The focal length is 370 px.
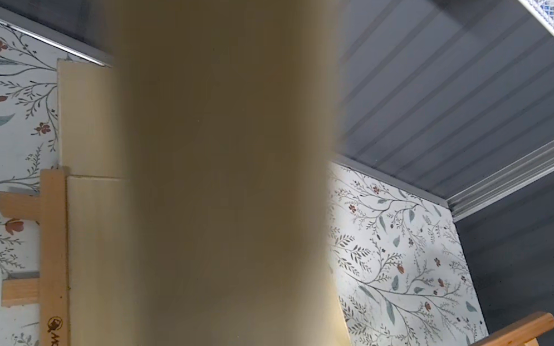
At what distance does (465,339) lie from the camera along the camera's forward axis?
64.3 centimetres

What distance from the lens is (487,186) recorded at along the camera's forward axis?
0.825 meters

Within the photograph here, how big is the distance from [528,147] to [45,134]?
818mm

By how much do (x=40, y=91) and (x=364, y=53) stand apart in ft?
1.402

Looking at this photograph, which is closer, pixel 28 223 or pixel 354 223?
pixel 28 223

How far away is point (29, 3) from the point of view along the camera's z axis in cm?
47.6

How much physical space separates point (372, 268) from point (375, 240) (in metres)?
0.053

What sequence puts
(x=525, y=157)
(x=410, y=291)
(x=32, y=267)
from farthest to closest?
(x=525, y=157) → (x=410, y=291) → (x=32, y=267)

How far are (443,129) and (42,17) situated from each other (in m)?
0.653

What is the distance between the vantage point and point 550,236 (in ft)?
2.339

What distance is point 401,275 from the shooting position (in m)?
0.627

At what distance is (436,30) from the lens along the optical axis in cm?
54.0

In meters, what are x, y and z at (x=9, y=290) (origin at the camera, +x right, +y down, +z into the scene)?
(-0.235, 0.096, 0.313)

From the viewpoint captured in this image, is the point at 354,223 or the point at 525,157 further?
the point at 525,157

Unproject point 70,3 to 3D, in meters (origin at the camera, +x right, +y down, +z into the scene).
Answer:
(-0.261, -0.200, 0.480)

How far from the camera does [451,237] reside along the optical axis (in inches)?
30.70

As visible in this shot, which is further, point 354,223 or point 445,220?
point 445,220

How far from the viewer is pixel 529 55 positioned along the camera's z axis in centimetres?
58.2

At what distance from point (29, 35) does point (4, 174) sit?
0.186m

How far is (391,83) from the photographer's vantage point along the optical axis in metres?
0.608

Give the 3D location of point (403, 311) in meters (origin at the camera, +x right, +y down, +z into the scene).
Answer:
(0.199, 0.208, 0.588)

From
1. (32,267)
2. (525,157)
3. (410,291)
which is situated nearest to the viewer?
(32,267)

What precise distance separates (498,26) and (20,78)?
612 mm
